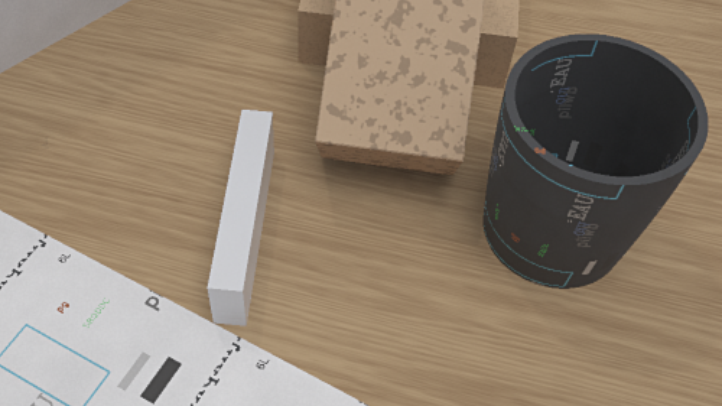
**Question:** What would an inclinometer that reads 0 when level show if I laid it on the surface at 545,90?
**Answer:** Approx. 87°.

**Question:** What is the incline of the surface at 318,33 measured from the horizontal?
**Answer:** Approx. 90°.

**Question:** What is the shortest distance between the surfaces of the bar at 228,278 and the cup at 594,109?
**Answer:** Approx. 78mm.

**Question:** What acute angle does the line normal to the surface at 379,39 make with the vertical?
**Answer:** Approx. 31°.

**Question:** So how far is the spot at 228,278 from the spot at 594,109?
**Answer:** Approx. 139mm.

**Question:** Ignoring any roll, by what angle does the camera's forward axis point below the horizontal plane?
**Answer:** Approx. 55°.

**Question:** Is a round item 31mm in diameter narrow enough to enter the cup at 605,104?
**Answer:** Yes.

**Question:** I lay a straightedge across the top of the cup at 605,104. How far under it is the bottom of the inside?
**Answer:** Approx. 64mm.

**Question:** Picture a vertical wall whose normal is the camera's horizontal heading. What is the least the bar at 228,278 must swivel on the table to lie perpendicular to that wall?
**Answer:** Approx. 1°.

